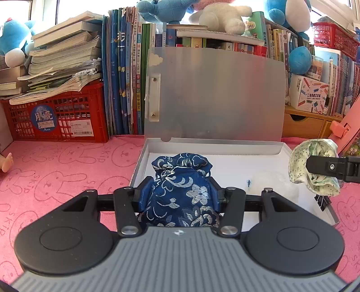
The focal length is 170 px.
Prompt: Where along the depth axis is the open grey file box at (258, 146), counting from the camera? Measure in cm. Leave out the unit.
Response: 32.3

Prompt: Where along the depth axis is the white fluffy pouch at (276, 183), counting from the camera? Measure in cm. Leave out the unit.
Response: 20.4

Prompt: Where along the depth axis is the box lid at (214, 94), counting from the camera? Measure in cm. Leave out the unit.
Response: 33.9

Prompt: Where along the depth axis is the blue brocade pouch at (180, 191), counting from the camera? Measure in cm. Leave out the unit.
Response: 11.9

